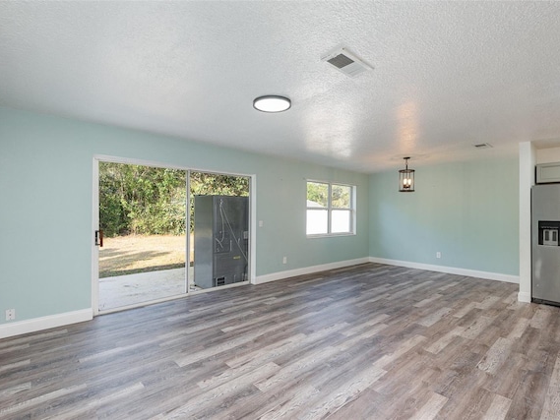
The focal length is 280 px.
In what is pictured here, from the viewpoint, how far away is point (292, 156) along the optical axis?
18.5ft

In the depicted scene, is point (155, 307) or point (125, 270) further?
point (125, 270)

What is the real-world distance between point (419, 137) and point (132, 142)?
4.02 meters

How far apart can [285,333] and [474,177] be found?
5.29 metres

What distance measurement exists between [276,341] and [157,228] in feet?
11.0

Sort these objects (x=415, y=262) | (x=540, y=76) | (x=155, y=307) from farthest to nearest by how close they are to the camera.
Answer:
(x=415, y=262)
(x=155, y=307)
(x=540, y=76)

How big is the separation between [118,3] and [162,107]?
5.19 feet

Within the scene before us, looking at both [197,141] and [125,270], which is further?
[125,270]

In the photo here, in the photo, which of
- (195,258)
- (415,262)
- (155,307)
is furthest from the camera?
(415,262)

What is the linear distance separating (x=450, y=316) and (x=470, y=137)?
2.51 m

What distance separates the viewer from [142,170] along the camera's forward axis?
4.82 m

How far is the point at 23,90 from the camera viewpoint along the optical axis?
2694 millimetres

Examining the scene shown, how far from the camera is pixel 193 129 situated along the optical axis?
3.90 metres

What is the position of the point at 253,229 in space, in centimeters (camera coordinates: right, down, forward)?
(-49, 37, 536)

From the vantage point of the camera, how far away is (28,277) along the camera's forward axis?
127 inches

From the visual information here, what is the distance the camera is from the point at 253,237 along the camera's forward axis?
5358 millimetres

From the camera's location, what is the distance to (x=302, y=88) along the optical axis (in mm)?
2547

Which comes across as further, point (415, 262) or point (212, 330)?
point (415, 262)

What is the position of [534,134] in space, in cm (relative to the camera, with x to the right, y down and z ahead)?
(352, -104, 379)

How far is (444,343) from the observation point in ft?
9.31

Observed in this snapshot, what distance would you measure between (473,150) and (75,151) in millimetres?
5941

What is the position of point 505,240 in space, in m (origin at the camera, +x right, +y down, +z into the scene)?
(4.45, 0.60, 5.45)

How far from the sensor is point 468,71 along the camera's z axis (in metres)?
2.17
